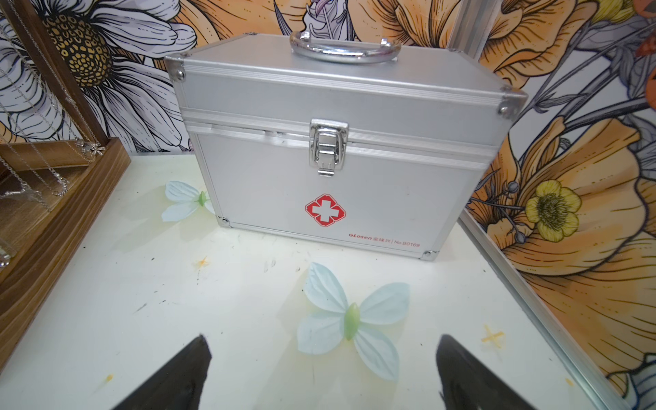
**Would you say the silver case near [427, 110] is less than 30 cm from the gripper's fingertips?**
Yes.

